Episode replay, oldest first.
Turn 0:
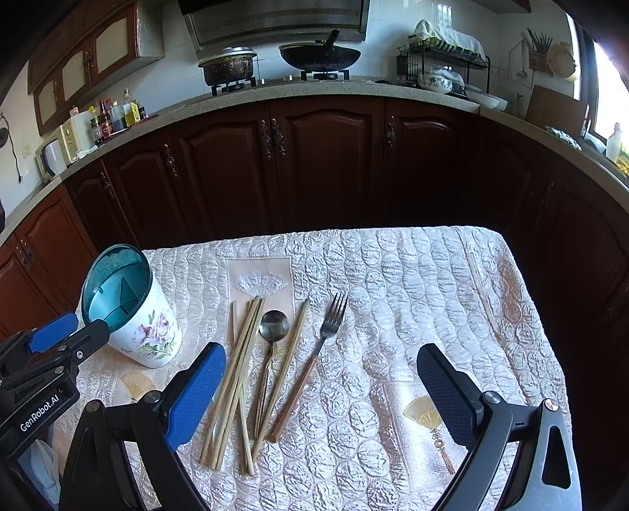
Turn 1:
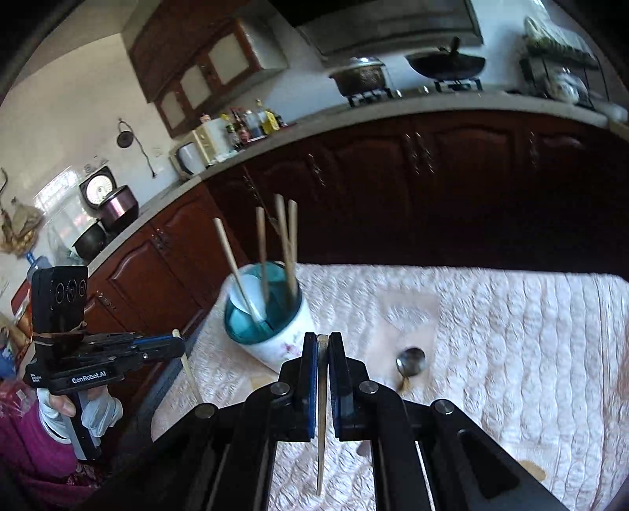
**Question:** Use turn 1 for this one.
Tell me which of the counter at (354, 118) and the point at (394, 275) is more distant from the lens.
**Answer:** the counter at (354, 118)

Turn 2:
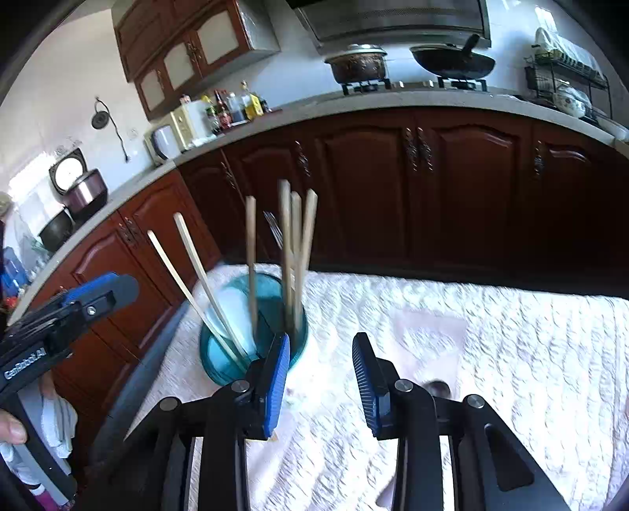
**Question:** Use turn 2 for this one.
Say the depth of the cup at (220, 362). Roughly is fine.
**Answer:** approx. 0.24 m

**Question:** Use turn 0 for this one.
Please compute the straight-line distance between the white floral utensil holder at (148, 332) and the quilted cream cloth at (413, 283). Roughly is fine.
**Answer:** approx. 0.36 m

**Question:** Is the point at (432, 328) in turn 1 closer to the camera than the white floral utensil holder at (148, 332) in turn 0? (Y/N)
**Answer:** N

